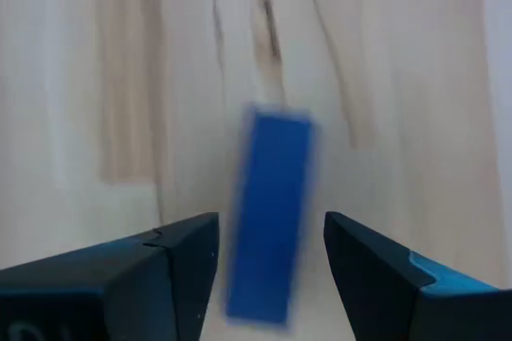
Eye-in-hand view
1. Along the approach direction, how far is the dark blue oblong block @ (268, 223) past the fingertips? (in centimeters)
Something like 0.8cm.
